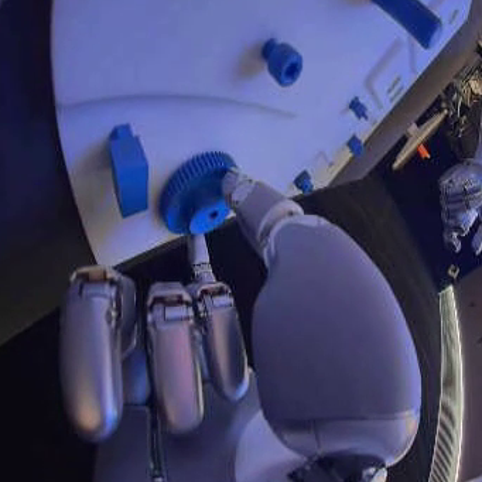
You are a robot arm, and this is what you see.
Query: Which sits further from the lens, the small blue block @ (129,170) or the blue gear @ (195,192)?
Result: blue gear
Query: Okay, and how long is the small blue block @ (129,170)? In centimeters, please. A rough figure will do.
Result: 3
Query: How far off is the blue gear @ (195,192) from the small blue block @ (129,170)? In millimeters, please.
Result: 58
